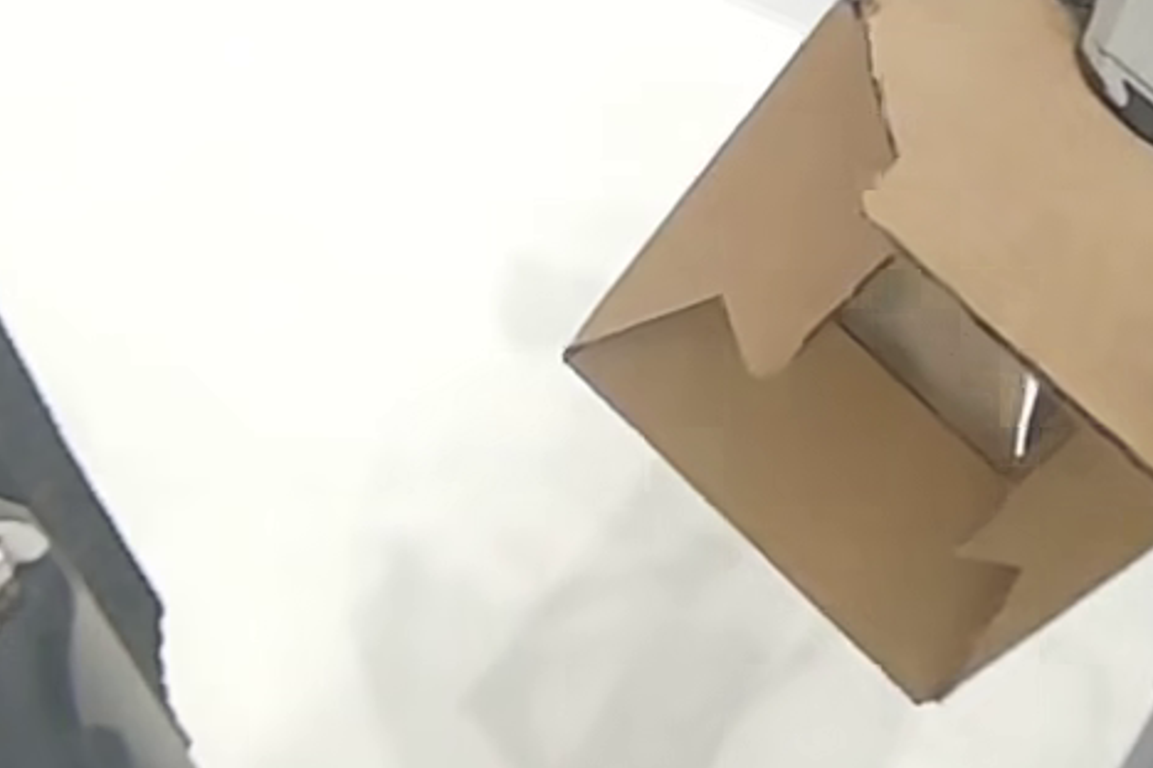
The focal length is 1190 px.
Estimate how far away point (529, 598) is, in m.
0.316
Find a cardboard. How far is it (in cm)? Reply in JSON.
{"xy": [914, 450], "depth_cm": 19.4}
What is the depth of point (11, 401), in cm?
9.0
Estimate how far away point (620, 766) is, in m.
0.288
